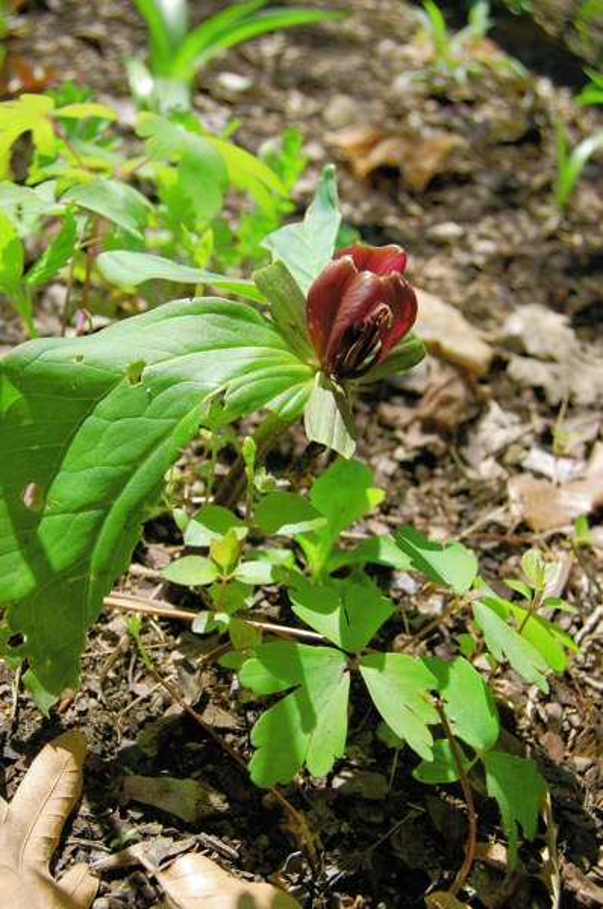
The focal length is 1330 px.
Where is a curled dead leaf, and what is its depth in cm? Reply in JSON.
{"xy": [215, 888], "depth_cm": 37.4}
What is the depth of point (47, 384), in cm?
38.1
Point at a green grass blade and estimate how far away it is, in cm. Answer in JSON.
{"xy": [240, 34], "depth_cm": 66.9}
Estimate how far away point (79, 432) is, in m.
0.383
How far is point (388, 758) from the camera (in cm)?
42.3
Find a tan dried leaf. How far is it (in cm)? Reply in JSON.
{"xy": [396, 153], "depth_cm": 71.4}
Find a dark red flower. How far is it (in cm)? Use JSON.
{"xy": [359, 309], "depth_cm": 39.7}
